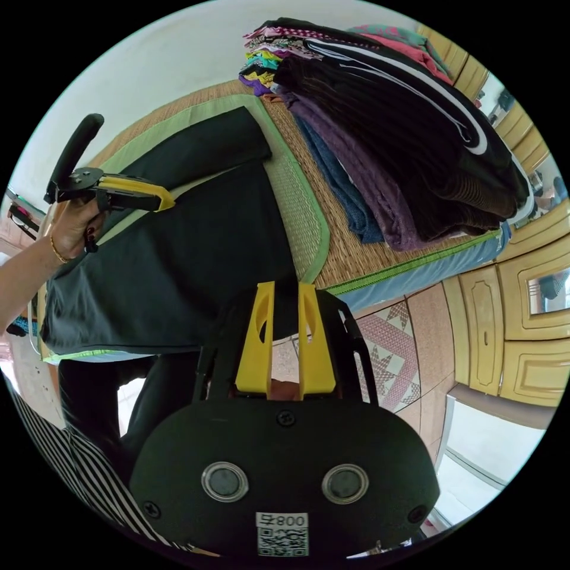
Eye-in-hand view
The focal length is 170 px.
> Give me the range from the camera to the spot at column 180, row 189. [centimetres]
It's 29.6 cm away.
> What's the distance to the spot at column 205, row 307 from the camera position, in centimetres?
Maybe 24.4 cm.
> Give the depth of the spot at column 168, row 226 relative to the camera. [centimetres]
Its depth is about 25.7 cm.
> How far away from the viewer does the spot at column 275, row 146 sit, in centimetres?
Roughly 30.5 cm from the viewpoint.
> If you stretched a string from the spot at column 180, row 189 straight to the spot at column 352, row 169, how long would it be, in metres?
roughly 0.359 m
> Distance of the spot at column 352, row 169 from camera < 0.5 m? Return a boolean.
True
